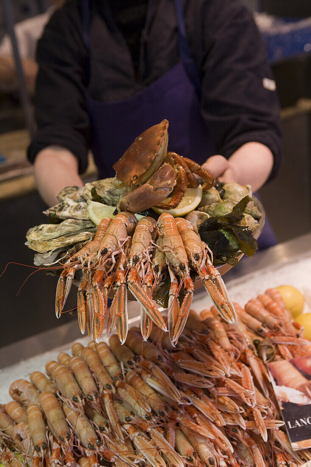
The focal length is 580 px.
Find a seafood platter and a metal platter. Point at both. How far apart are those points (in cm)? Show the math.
Seafood platter: at (147, 239), depth ≈ 80.2 cm
Metal platter: at (223, 266), depth ≈ 83.3 cm
Gap in the image plane ≈ 11.6 cm
Depth gap = 83.3 − 80.2 = 3.1 cm
Distance = √(gap in the image plane² + depth gap²) = √(11.6² + 3.1²) = 12.0 cm
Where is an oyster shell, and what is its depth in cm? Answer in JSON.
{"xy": [58, 230], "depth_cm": 89.5}
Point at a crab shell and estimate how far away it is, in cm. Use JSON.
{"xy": [143, 156], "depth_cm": 83.5}
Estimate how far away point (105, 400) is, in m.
0.982
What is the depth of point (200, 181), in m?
0.929
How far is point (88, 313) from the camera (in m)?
0.765
